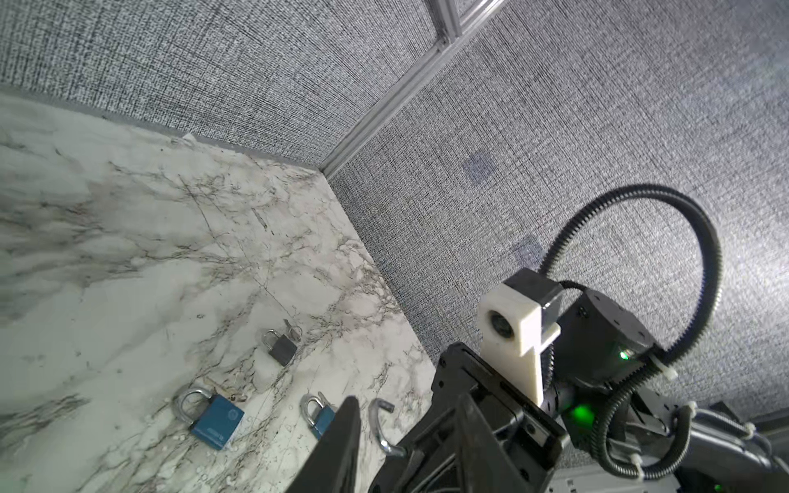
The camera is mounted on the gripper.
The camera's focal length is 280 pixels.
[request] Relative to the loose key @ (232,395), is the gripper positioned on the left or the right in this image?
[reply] right
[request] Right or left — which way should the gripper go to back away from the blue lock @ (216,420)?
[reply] right
